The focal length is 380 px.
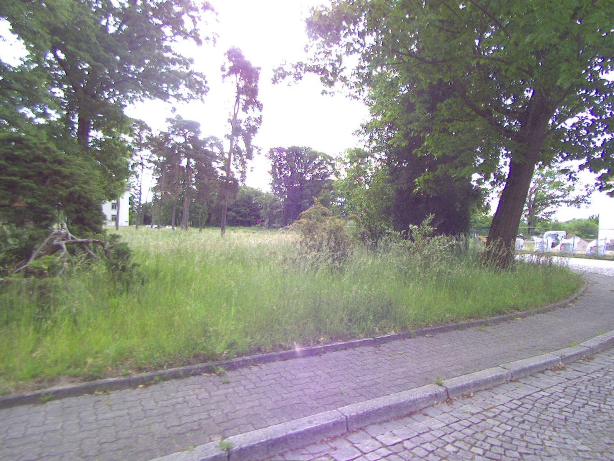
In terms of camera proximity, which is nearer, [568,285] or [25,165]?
[25,165]

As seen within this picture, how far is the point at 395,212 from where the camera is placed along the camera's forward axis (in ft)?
60.8

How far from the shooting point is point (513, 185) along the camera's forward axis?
37.5ft

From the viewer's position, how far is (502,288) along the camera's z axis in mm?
7591

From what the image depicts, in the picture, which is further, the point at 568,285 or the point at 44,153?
the point at 568,285

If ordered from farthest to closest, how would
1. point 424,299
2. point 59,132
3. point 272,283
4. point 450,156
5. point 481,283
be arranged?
point 59,132, point 450,156, point 481,283, point 424,299, point 272,283

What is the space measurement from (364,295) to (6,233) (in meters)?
7.79

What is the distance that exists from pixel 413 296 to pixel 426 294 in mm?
394

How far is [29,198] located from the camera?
8343 mm

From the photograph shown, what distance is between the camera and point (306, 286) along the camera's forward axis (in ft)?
19.5

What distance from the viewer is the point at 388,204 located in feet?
56.2

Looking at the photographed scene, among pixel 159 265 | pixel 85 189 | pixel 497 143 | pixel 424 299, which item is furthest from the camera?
pixel 497 143

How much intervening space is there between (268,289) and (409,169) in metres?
12.4

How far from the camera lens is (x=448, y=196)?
57.3 ft

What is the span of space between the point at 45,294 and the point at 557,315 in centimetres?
799

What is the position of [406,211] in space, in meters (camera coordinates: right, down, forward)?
(4.23, -0.76, 16.26)

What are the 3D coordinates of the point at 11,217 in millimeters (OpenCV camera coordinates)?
(-7726, -324, 9642)

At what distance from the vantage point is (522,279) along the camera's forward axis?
875cm

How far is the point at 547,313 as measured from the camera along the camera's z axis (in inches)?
270

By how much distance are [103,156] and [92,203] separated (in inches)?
881

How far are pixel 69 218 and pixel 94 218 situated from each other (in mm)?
686

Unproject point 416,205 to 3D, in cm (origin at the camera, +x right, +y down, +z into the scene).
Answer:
(458, -100, 1598)
